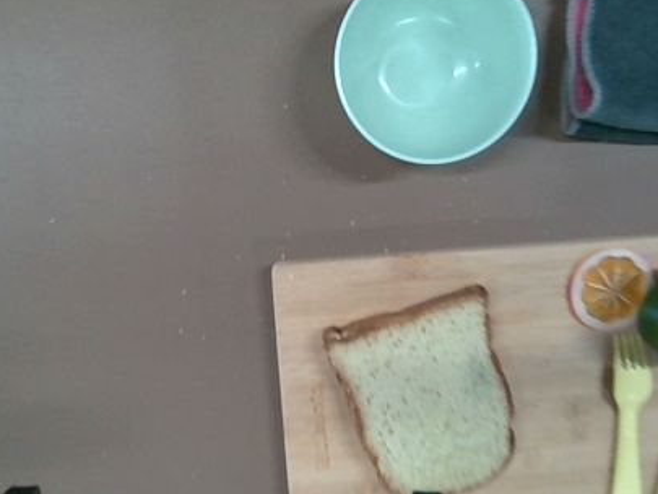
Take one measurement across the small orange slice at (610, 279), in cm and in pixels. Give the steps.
Actual size ≈ 5.7 cm
Edge pixels: (590, 327), (624, 249)
Size in pixels = √((624 − 590)² + (327 − 249)²) = 85 px
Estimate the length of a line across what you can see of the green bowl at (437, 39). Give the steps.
Actual size ≈ 11.9 cm
Edge pixels: (335, 59), (536, 59)
Size in pixels = 536 − 335 = 201 px
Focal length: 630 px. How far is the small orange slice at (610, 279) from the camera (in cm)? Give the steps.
Depth = focal length × actual size ÷ size in pixels = 630 × 5.7 ÷ 85 = 42.2 cm
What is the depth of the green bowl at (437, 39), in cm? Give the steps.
Depth = focal length × actual size ÷ size in pixels = 630 × 11.9 ÷ 201 = 37.3 cm
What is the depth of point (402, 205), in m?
0.440
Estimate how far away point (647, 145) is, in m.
0.429
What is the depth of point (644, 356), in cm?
43.4
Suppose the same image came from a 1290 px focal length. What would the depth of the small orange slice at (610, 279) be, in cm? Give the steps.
Depth = focal length × actual size ÷ size in pixels = 1290 × 5.7 ÷ 85 = 86.5 cm
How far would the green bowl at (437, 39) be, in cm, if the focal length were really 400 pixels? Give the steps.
Depth = focal length × actual size ÷ size in pixels = 400 × 11.9 ÷ 201 = 23.7 cm
